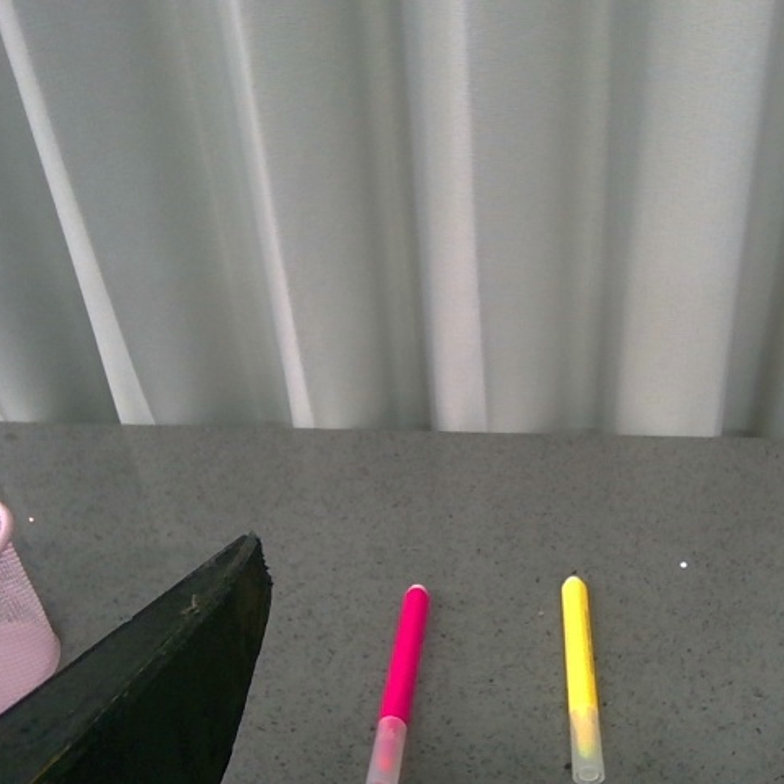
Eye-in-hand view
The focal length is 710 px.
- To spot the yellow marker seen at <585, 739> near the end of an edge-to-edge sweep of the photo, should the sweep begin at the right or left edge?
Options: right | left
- left
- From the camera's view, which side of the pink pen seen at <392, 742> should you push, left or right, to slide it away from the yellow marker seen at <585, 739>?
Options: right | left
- right
